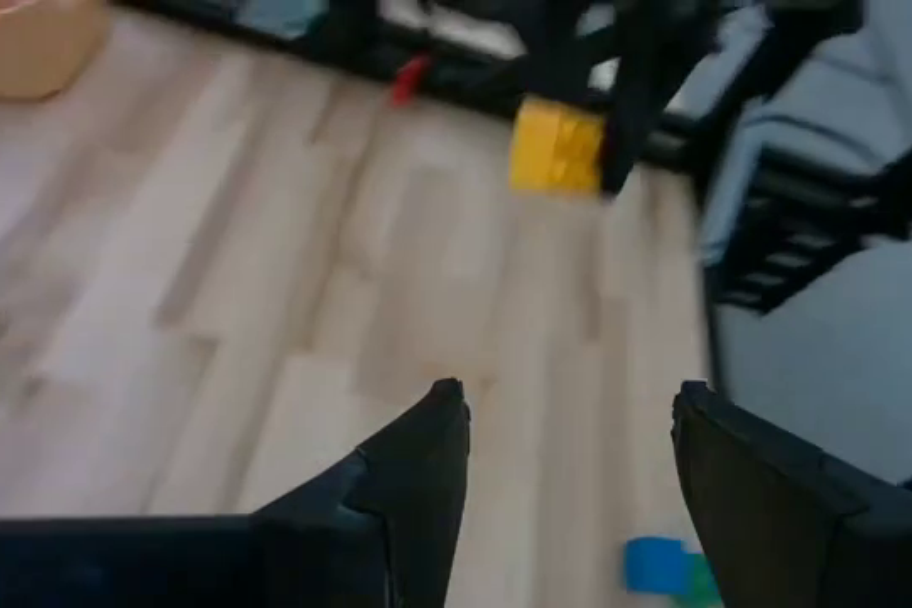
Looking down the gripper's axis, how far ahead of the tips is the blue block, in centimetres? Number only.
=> 17.0
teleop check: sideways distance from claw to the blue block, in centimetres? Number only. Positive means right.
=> 7.2
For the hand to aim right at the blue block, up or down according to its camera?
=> down
